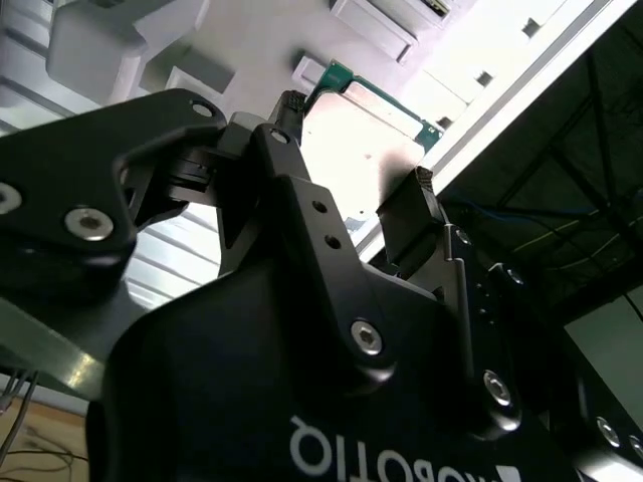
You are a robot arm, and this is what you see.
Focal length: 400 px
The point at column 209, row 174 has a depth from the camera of 11.1 cm.
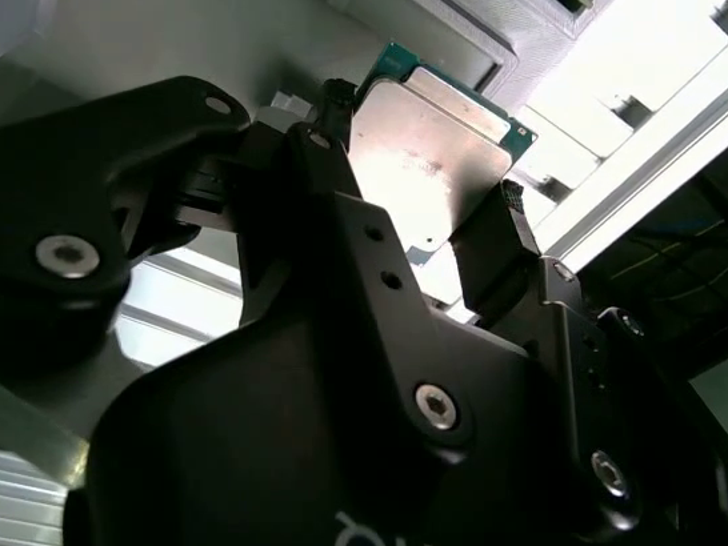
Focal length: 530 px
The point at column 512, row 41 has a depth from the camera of 16.8 cm.
